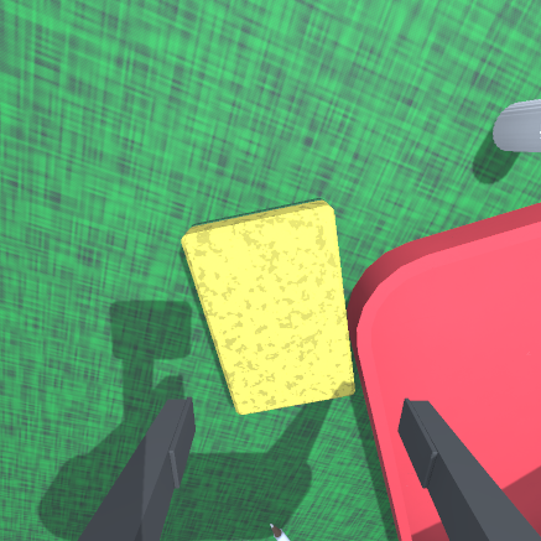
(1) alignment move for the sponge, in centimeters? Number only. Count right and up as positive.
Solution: (-0.9, +2.7)
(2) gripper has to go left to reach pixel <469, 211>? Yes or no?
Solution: No.
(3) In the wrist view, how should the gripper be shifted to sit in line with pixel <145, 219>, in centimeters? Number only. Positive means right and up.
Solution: (-7.1, +6.2)
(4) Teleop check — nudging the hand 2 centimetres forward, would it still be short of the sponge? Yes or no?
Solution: Yes.
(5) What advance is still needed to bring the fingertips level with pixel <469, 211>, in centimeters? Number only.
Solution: 7.4
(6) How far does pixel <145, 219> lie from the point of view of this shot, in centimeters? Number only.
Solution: 17.1
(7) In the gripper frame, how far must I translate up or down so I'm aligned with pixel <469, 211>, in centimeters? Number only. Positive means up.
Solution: +6.5
